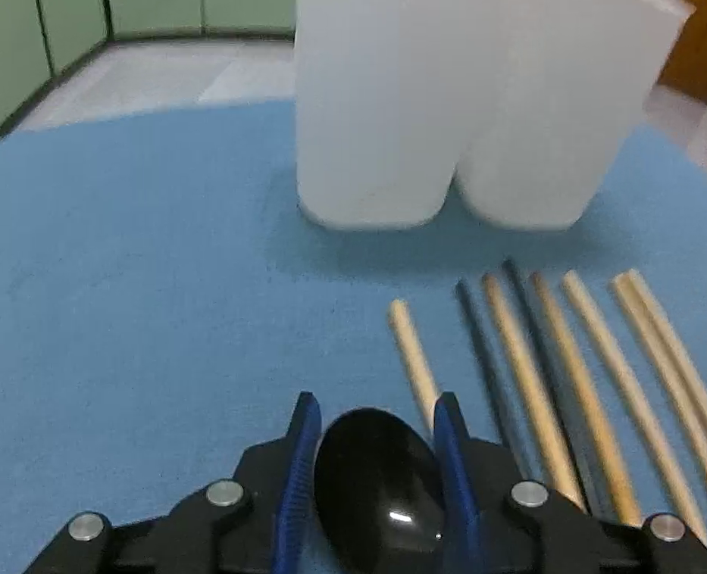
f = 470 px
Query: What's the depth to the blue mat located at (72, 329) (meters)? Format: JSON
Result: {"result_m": 0.153}
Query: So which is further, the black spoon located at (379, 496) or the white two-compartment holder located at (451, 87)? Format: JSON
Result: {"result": "white two-compartment holder"}
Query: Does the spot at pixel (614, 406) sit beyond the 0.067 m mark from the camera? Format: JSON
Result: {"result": true}
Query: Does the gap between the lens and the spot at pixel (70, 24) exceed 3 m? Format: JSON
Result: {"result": false}
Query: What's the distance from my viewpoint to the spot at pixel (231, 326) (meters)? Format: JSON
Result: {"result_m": 0.160}
